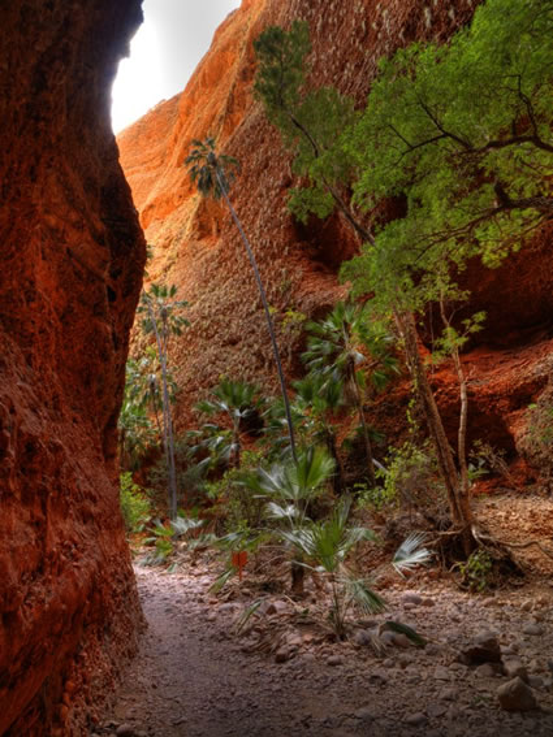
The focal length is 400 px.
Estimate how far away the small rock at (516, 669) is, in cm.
331.6
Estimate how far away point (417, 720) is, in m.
2.960
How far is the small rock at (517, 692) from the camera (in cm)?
287.3
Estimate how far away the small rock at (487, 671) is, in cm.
345.3
